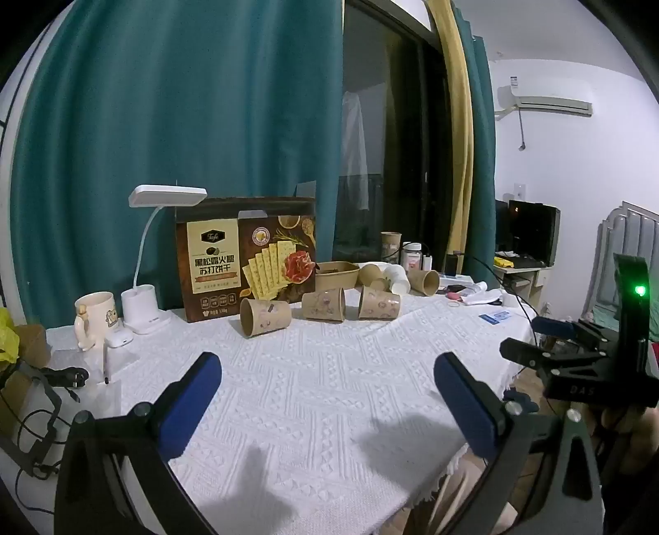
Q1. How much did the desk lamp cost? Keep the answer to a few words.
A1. Can't tell from the photo.

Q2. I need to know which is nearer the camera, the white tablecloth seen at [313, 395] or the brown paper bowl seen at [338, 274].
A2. white tablecloth

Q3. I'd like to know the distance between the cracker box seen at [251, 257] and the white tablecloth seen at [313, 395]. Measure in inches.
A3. 13.2

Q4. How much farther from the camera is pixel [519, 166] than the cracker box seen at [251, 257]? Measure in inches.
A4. 40.0

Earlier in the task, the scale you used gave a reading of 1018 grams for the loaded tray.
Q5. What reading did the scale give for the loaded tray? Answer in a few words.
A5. 1018 grams

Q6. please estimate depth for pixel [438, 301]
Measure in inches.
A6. 25.2

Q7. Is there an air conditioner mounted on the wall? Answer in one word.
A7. Yes

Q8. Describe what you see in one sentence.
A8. A table with a white patterned cloth holds paper cups, a mug, a lamp and a printed box in front of teal curtains, with black gripper arms in the foreground.

